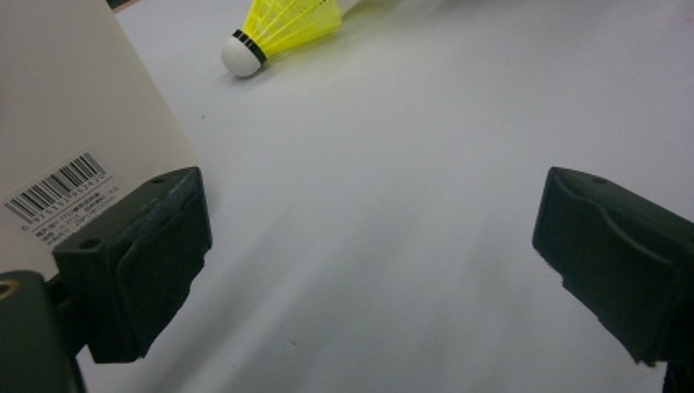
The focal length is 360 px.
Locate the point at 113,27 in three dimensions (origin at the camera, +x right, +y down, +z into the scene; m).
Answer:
(-0.074, -0.054, 0.112)

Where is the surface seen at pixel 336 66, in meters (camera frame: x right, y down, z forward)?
(-0.007, -0.088, 0.238)

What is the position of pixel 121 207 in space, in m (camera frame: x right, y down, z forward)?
(-0.047, 0.002, 0.074)

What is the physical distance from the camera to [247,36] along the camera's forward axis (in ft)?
0.757

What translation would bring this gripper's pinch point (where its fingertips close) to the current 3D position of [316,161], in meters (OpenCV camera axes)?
(-0.020, -0.013, 0.073)

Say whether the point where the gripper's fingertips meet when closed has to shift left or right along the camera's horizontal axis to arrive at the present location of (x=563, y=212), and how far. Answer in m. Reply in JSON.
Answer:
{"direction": "right", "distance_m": 0.044}

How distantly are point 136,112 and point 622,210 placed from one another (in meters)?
0.138

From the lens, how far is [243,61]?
0.234m

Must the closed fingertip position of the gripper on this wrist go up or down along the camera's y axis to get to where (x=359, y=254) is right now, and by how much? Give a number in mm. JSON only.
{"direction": "down", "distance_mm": 28}

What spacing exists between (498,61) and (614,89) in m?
0.062

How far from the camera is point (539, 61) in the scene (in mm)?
207

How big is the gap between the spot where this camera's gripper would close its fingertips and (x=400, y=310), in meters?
0.050

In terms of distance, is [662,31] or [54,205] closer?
[54,205]

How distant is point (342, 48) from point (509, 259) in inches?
7.44

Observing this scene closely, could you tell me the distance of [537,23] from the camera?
0.235 meters

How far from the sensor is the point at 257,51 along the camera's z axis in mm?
234

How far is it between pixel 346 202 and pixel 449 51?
0.136m

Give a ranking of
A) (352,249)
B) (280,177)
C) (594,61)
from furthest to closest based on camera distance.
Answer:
(594,61), (280,177), (352,249)

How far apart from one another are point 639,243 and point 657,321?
0.044 feet

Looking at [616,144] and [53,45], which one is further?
[616,144]

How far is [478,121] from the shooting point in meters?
0.181

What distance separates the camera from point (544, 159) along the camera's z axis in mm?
159

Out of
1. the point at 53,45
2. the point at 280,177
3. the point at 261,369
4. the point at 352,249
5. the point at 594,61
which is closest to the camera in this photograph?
the point at 53,45

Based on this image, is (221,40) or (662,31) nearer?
(662,31)

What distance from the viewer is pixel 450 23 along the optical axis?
0.252m

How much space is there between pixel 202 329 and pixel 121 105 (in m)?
0.083

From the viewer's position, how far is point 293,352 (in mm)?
121
